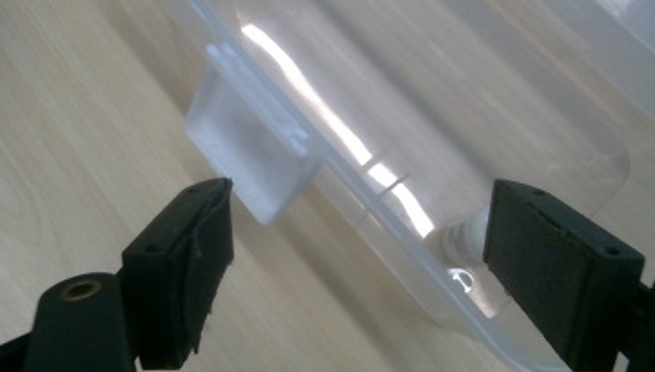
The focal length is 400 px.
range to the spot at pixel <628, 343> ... 7.0 cm
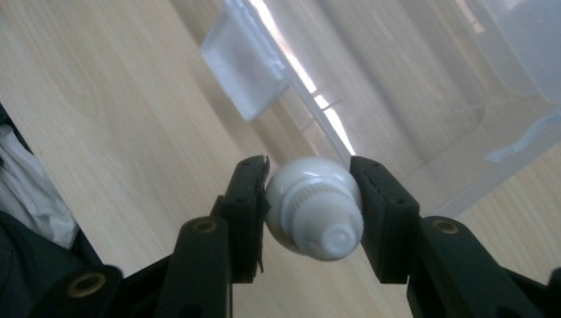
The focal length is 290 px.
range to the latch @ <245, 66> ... 20.7 cm
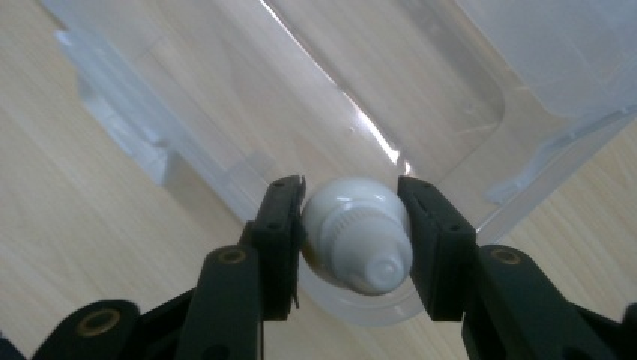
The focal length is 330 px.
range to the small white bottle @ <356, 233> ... 7.7 cm
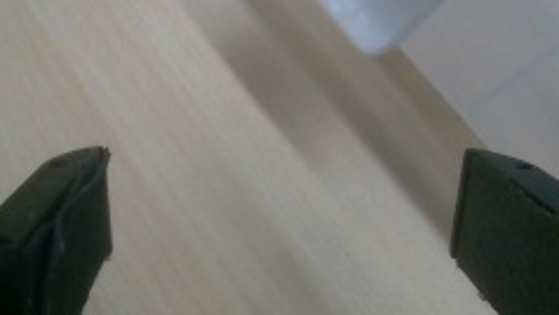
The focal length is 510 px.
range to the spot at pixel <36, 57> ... 17.7 cm
